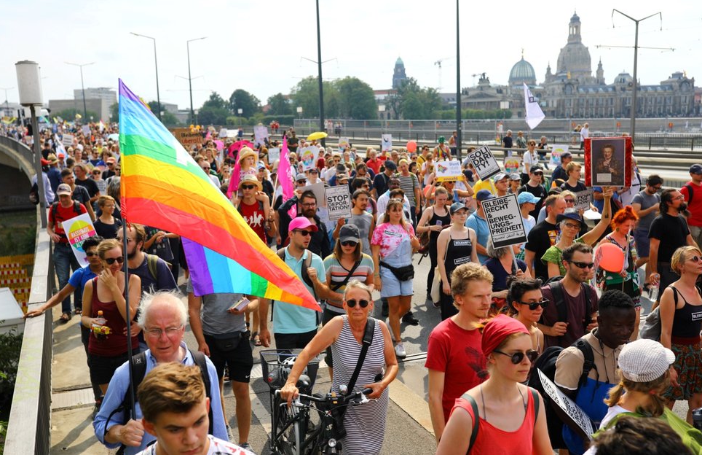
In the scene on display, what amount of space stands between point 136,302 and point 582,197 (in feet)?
21.8

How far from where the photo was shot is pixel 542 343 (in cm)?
481

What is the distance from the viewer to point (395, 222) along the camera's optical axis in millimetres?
8040

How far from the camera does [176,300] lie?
3732 millimetres

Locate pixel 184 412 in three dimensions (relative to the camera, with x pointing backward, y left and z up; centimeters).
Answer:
(-254, 60, -67)

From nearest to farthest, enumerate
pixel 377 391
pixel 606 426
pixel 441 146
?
pixel 606 426, pixel 377 391, pixel 441 146

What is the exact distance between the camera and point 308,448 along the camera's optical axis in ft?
14.6

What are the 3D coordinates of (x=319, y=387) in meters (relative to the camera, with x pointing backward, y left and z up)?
(-7.00, 0.32, -1.60)

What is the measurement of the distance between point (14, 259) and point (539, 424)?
67.9 feet

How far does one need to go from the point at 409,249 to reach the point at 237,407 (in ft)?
10.5

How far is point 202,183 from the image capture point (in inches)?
160

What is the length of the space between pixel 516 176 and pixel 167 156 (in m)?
8.44

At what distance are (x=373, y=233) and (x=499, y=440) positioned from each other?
5.12 metres

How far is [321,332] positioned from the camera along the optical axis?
455 cm

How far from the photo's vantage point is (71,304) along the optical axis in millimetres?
9882

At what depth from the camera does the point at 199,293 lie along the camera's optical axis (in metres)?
4.39

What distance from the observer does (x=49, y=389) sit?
6.88m

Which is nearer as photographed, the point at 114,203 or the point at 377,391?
the point at 377,391

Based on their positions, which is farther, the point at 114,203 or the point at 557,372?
the point at 114,203

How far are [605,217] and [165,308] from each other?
17.8ft

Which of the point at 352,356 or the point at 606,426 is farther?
the point at 352,356

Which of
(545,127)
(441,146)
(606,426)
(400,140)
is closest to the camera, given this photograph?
(606,426)

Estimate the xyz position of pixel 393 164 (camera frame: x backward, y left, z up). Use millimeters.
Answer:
(-13776, -838, 1239)
